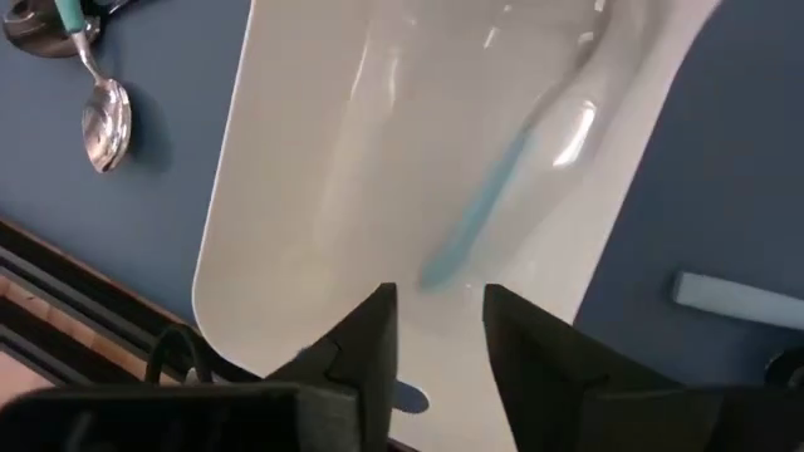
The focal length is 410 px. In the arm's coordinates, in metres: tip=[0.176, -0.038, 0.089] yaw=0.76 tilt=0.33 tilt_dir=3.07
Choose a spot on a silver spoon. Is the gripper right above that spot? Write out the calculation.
Silver spoon: pixel (107, 107)
Spot straight below the gripper: (471, 246)
Error right in the picture ≈ -0.220 m
Error up in the picture ≈ 0.079 m
Picture right, in the arm's axes = (cos(yaw), sin(yaw)) = (cos(0.76), sin(0.76)) = (0.725, 0.689)
Picture up, in the arm's axes = (-sin(yaw), cos(yaw)) = (-0.689, 0.725)
Move = error right * picture right + error up * picture up = -0.220 * (0.725, 0.689) + 0.079 * (-0.689, 0.725) = (-0.214, -0.094) m
Goal = tip + move = (0.176, -0.038) + (-0.214, -0.094) = (-0.038, -0.132) m
Distance to move = sqrt((-0.214)^2 + (-0.094)^2) = 0.234 m
Lined up (within 0.02 m)? 0.234 >= 0.02, so no
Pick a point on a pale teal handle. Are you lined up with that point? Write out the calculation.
Pale teal handle: pixel (68, 19)
Spot straight below the gripper: (471, 246)
Error right in the picture ≈ -0.237 m
Error up in the picture ≈ 0.130 m
Picture right, in the arm's axes = (cos(yaw), sin(yaw)) = (cos(0.76), sin(0.76)) = (0.725, 0.689)
Picture up, in the arm's axes = (-sin(yaw), cos(yaw)) = (-0.689, 0.725)
Move = error right * picture right + error up * picture up = -0.237 * (0.725, 0.689) + 0.130 * (-0.689, 0.725) = (-0.261, -0.069) m
Goal = tip + move = (0.176, -0.038) + (-0.261, -0.069) = (-0.085, -0.107) m
Distance to move = sqrt((-0.261)^2 + (-0.069)^2) = 0.270 m
Lined up (within 0.02 m)? 0.270 >= 0.02, so no
